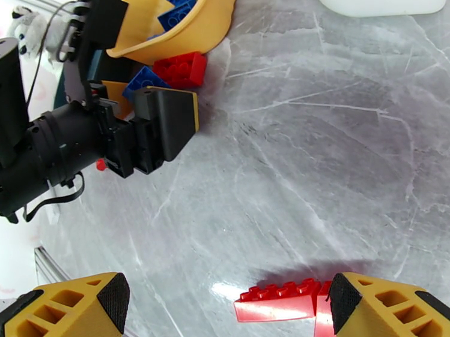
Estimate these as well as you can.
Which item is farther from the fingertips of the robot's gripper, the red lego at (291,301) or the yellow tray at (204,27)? yellow tray
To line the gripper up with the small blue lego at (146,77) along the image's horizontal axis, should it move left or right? left
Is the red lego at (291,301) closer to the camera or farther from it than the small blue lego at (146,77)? closer
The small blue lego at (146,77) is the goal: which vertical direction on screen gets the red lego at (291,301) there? up
